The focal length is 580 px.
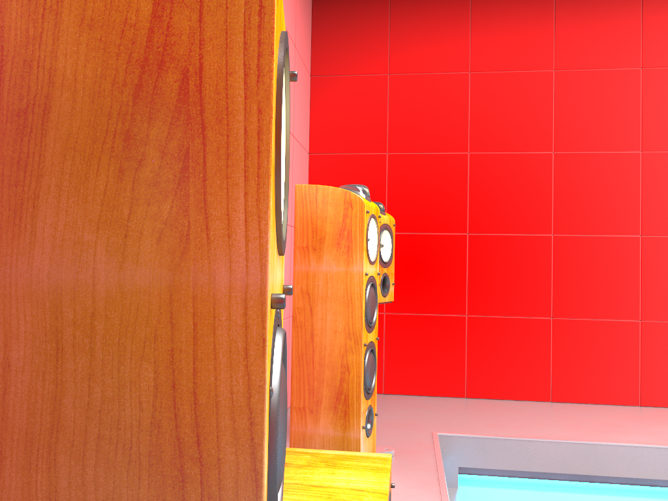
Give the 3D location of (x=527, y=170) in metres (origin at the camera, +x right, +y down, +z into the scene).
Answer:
(1.17, -0.48, 3.51)

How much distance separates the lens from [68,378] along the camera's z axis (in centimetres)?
32

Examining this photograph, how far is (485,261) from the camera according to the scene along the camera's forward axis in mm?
3526

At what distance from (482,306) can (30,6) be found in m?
3.40

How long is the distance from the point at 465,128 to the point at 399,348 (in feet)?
4.66

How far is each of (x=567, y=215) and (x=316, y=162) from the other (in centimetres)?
157

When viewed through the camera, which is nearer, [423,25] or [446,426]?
[446,426]

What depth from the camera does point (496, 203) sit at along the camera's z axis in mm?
3527

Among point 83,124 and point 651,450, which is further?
point 651,450

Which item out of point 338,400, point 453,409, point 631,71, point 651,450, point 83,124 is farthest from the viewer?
point 631,71

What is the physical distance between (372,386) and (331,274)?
0.40 m

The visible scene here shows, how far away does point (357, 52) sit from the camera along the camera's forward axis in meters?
3.67

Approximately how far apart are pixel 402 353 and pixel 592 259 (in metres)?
1.27

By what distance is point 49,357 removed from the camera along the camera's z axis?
322 millimetres

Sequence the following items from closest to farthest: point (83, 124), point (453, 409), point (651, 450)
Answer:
point (83, 124) < point (651, 450) < point (453, 409)

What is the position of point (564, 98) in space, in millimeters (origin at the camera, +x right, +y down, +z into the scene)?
(1393, -916, 3494)

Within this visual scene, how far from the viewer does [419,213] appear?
3585 mm

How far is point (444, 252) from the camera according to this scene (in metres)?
3.56

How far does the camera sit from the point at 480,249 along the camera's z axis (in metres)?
3.53

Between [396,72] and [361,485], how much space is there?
298 centimetres

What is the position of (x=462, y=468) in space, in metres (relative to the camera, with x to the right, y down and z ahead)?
(0.65, 1.10, 2.92)

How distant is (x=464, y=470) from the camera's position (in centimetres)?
292
